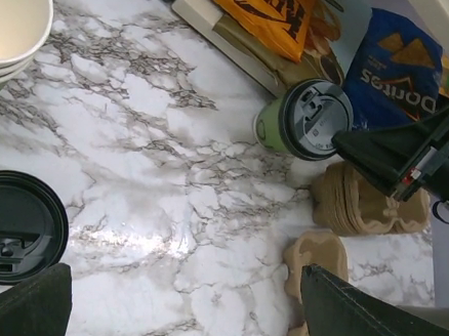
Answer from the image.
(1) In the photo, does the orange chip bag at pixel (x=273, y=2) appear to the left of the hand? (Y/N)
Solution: N
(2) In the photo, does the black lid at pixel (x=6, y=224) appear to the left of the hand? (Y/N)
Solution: Y
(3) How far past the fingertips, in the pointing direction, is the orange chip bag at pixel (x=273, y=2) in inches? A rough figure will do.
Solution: ~17 inches
